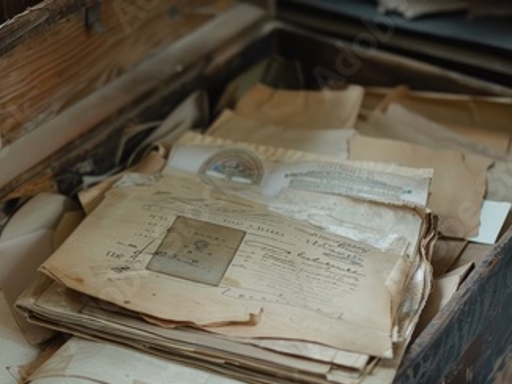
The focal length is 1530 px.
Question: If you measured from the camera, how much farther would the spot at (x=248, y=40) be than the yellowed document located at (x=229, y=268)?
Answer: approximately 0.4 meters

Question: Which object lies further away from the lens, the spot at (x=107, y=276) or the spot at (x=155, y=21)?
Answer: the spot at (x=155, y=21)

Question: What is the direct line distance between the wooden plank side located at (x=21, y=166) and the yellowed document located at (x=229, y=268)?
Answer: approximately 0.2 meters

Question: Can you estimate how far the spot at (x=248, y=40) is from the spot at (x=490, y=139)?
Answer: approximately 0.3 meters

Question: Checking: how far is the wooden plank side located at (x=21, y=166) from my camera right now?
Answer: approximately 1.3 meters

